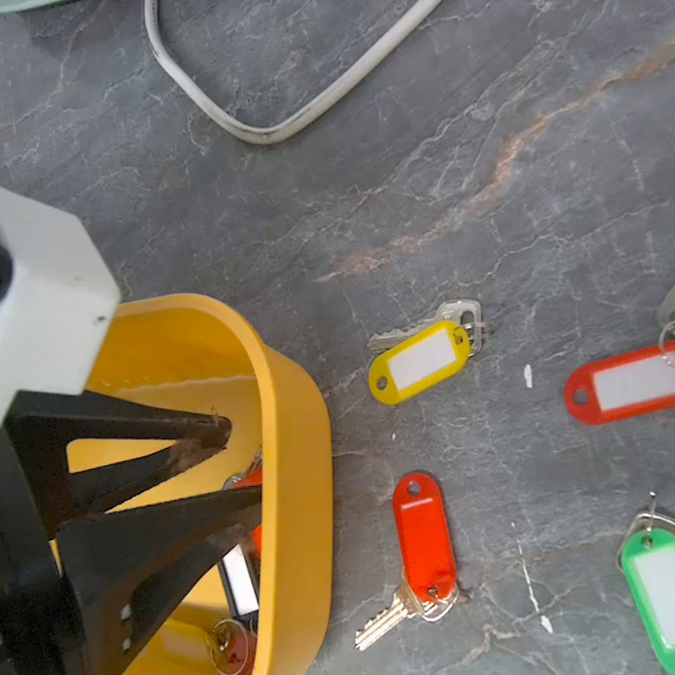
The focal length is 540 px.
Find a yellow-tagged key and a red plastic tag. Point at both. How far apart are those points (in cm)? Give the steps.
Yellow-tagged key: at (427, 357), depth ≈ 23.3 cm
Red plastic tag: at (417, 498), depth ≈ 22.9 cm
Difference across the image ≈ 5.6 cm
Depth difference = 23.3 - 22.9 = 0.4 cm
Distance = √(difference across the image² + depth difference²) = √(5.6² + 0.4²) = 5.6 cm
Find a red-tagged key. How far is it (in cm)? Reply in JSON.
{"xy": [658, 377], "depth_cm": 19.7}
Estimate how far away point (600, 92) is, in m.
0.220
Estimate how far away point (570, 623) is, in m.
0.202
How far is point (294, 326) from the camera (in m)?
0.267
